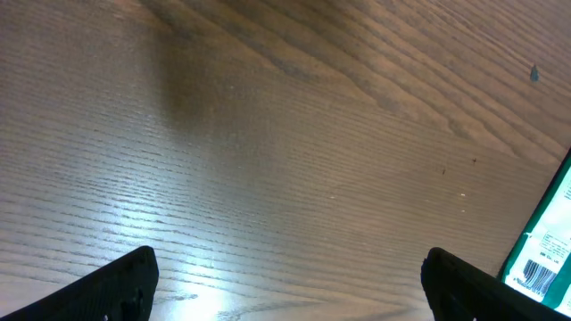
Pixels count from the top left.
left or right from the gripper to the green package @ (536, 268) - Right
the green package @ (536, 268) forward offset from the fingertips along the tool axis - 0.166 m
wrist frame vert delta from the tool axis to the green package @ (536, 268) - 0.178 m down
